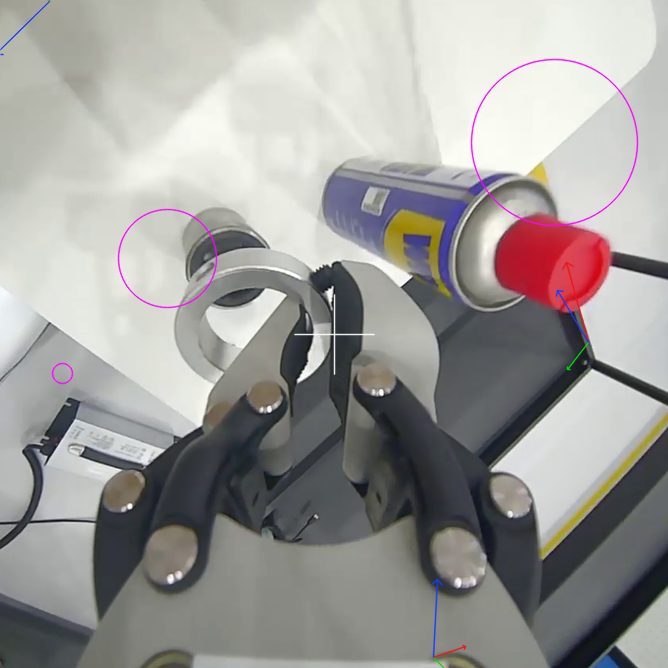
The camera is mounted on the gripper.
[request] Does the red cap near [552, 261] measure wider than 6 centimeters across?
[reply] No
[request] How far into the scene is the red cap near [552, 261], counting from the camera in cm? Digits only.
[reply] 13.4
